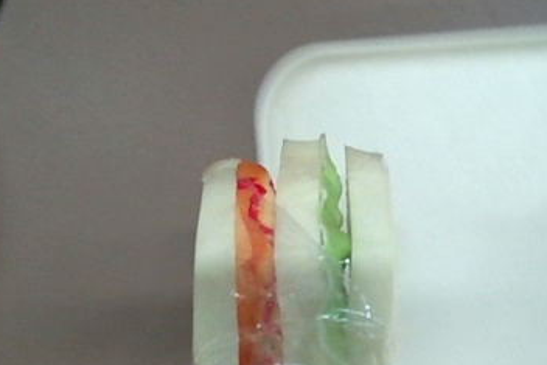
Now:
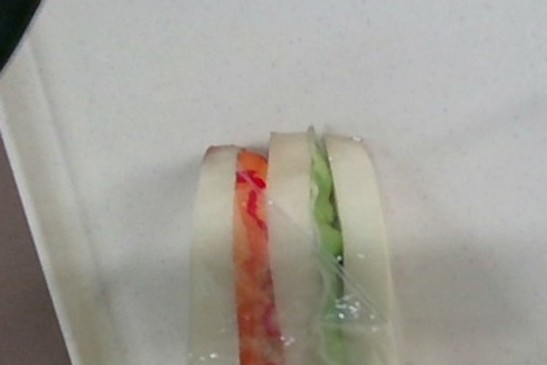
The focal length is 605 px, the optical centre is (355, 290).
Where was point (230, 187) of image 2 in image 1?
moved
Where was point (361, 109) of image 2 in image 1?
[481, 241]
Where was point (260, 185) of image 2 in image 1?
moved
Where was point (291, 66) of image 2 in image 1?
[445, 211]
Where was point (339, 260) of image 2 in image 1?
moved
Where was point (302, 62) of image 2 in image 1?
[451, 210]
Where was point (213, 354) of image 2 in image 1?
moved
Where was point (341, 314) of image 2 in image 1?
moved
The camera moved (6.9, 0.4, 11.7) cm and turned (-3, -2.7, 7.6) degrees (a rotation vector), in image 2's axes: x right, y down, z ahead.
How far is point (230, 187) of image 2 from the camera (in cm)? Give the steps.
Same point in image 1: it moved, so can't triangulate
Depth ≈ 16.0 cm
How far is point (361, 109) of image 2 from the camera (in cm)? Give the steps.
Same point in image 1: (481, 241)
Lens distortion: small
With the camera's turn undone = (481, 241) rotated by (3, 2.7, -7.6) degrees = (502, 190)
Shift in x = 502 − 361 = 141 px
Pixels from centre = 502 − 355 = 147 px
Depth = (focal length × move right − pixels from centre × move ahead) ÷ shift = (605 × 6.9 − 147 × 11.7) ÷ 141 = (4174.5 − 1719.9) ÷ 141 = 2454.6 ÷ 141 = 17.4 cm
